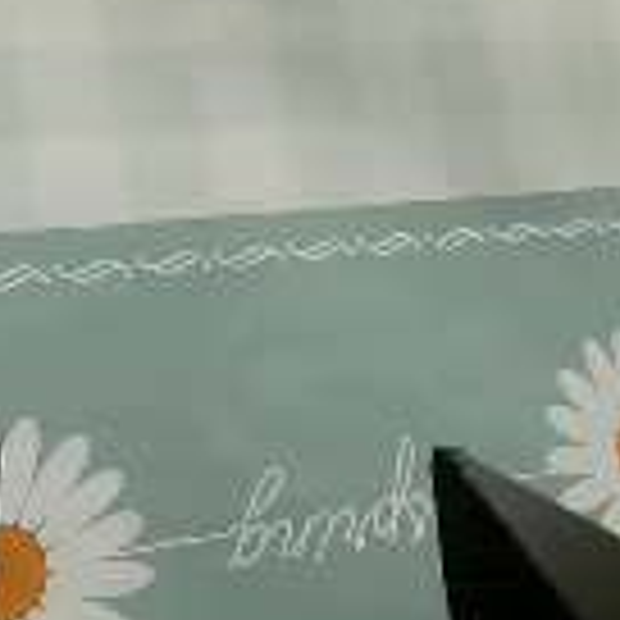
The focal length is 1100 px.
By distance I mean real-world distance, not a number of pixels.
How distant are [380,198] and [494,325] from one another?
0.080 meters

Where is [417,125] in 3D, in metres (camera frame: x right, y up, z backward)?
(0.050, 0.087, -0.521)

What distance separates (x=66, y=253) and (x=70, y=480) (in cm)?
9.2

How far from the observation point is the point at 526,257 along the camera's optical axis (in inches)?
20.95

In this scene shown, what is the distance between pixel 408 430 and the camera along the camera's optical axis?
48.7 cm

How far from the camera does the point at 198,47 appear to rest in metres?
0.481

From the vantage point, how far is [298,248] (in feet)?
1.584

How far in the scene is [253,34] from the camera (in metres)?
0.494

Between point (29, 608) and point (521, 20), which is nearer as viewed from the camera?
point (29, 608)

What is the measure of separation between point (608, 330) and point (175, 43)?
249 mm

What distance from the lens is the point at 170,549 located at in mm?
432

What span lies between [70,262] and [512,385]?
0.212 metres

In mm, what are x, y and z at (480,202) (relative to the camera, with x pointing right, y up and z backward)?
(81, 51, -528)

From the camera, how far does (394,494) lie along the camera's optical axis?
47.7 cm

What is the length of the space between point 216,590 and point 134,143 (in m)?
0.188

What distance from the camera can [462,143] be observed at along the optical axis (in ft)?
1.737

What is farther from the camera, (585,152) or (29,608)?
(585,152)

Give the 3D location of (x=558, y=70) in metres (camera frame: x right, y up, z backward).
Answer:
(0.125, 0.121, -0.562)

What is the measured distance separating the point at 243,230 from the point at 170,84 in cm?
7.1

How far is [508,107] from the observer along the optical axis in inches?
21.46
